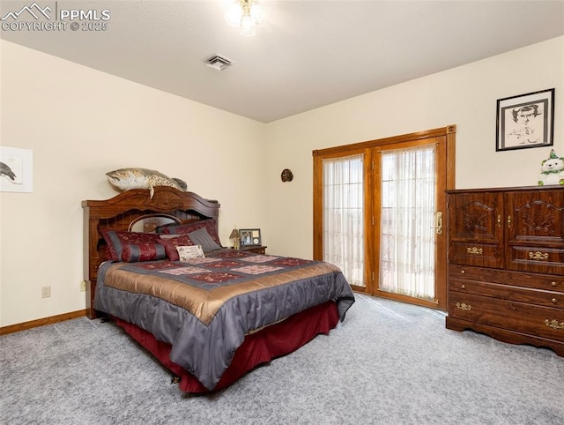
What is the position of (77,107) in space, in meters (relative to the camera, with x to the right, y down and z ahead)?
(-2.20, -1.13, 3.18)

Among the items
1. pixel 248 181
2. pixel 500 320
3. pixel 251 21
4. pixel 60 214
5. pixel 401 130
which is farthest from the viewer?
pixel 248 181

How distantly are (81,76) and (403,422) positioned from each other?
4.16m

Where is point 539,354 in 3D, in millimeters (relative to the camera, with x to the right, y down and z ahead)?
(2041, 1120, 2344)

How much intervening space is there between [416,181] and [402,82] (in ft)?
4.03

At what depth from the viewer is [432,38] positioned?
2.71 m

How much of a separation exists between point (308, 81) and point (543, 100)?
2.34 m

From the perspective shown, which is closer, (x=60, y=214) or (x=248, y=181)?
(x=60, y=214)

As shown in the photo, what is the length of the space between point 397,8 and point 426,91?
1421mm

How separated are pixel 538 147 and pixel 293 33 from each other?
2.52 meters

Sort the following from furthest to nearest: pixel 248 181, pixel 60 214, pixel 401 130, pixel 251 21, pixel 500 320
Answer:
pixel 248 181, pixel 401 130, pixel 60 214, pixel 500 320, pixel 251 21

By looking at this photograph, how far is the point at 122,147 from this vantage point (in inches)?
139

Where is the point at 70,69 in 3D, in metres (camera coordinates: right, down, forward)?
(-2.23, -1.51, 3.12)

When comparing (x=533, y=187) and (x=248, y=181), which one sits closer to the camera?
(x=533, y=187)

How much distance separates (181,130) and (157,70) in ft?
3.01

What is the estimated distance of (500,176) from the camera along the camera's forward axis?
3004 millimetres

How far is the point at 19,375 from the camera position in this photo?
207cm

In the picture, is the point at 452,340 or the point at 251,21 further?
the point at 452,340

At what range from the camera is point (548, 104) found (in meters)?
2.75

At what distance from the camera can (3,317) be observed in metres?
2.72

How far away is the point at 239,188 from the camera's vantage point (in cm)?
487

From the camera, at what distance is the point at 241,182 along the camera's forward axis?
492cm

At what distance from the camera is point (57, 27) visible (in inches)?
101
